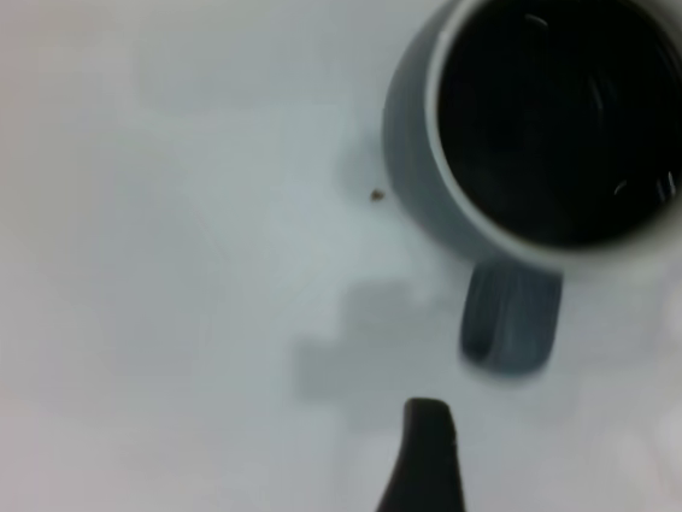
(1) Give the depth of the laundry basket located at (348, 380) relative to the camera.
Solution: I don't see any laundry basket in this image.
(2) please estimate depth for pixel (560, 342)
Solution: It's roughly 28.5 cm from the lens.
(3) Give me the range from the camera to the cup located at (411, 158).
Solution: 27.3 cm, roughly.
